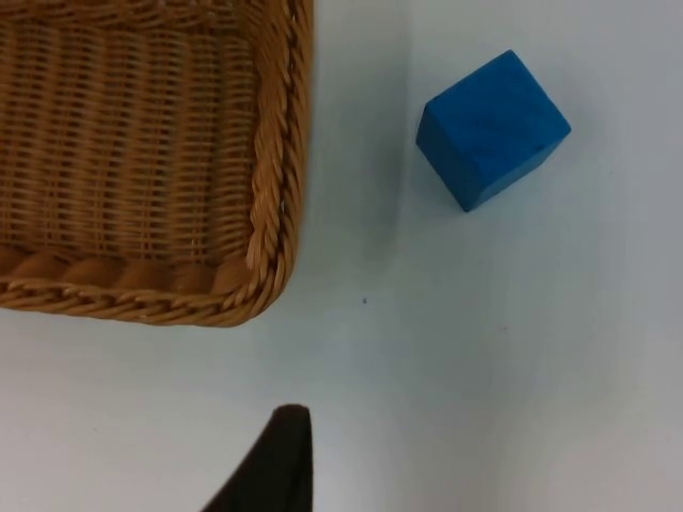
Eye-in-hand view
Distance, the surface at (525,173) to the surface at (646,364)? Measure in inches. Roughly is fine. Digits only.
=> 5
closer one? the surface at (531,202) / the surface at (285,63)
=> surface at (285,63)
What depth would a depth sensor at the camera report for the surface at (525,173)? Measure in inches. Roughly is fine. Digits only.
=> 13
